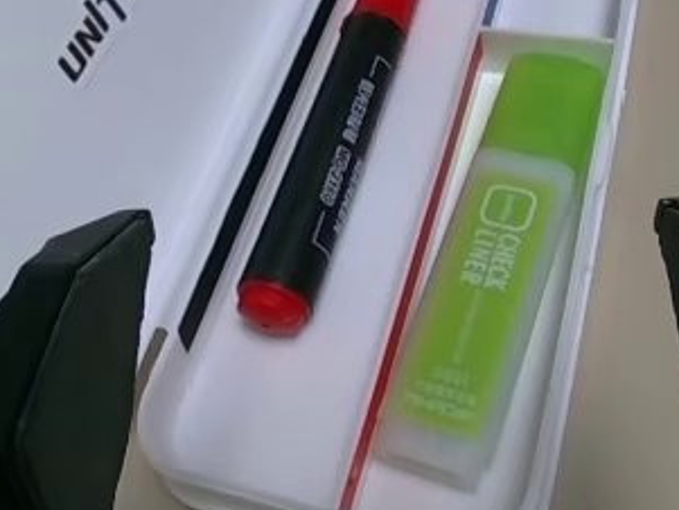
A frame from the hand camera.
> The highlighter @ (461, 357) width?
About 2.5 cm.
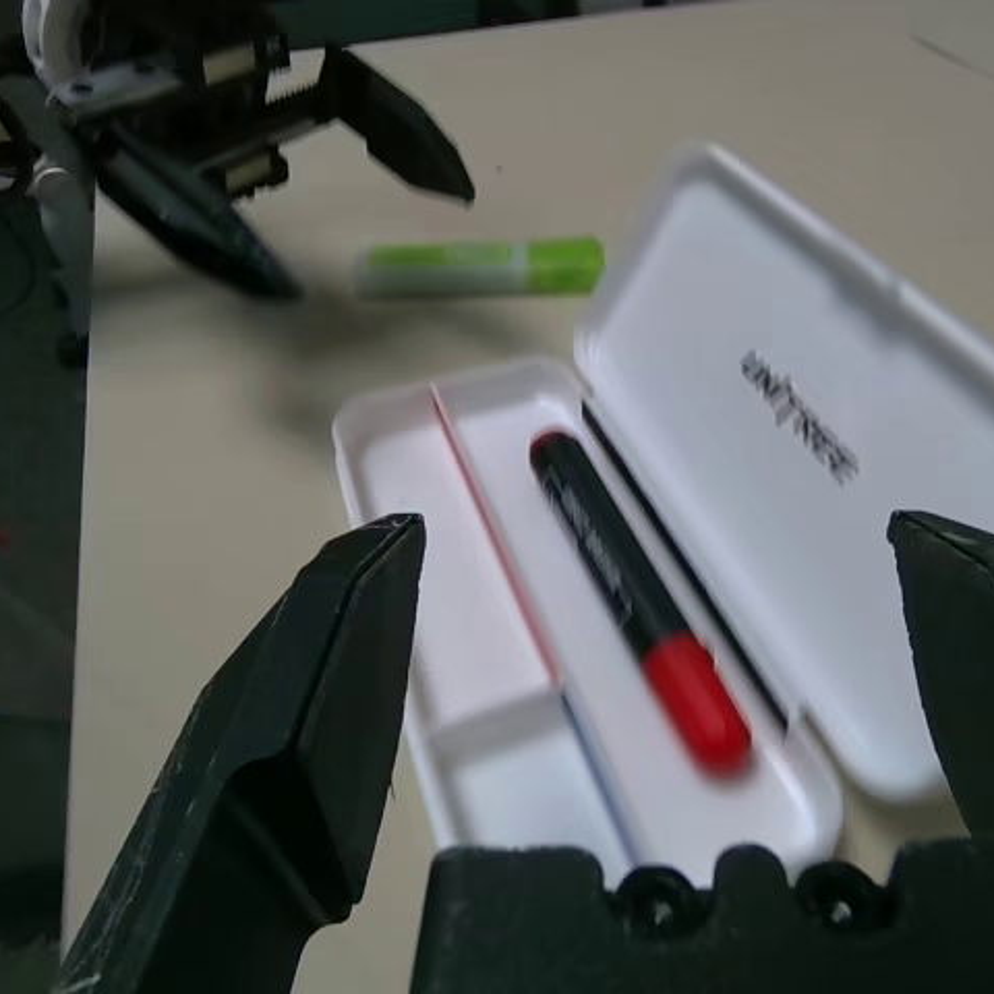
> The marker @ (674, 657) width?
About 1.5 cm.
